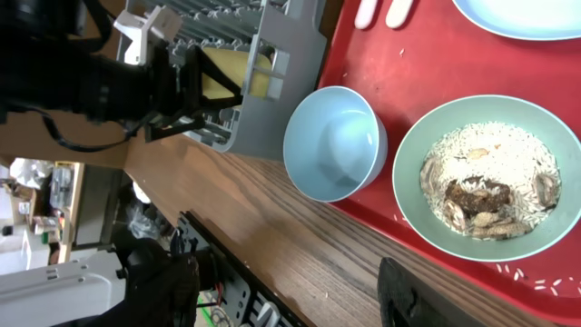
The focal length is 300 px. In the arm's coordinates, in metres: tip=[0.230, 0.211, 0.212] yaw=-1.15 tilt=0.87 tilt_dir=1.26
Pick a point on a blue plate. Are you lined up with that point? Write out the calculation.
Blue plate: pixel (525, 19)
Going straight down, the gripper lands at: (450, 224)
Offset right in the picture ≈ 0.060 m
Offset up in the picture ≈ 0.164 m
Picture right, in the arm's axes = (cos(yaw), sin(yaw)) = (cos(-1.15), sin(-1.15)) = (0.408, -0.913)
Picture up, in the arm's axes = (-sin(yaw), cos(yaw)) = (0.913, 0.408)
Move = offset right × picture right + offset up × picture up = 0.060 × (0.408, -0.913) + 0.164 × (0.913, 0.408) = (0.174, 0.012) m
New position = tip + move = (0.230, 0.211) + (0.174, 0.012) = (0.404, 0.223) m
Length of the move = √(0.174² + 0.012²) = 0.174 m
Lined up (within 0.02 m)? 0.174 ≥ 0.02, so no
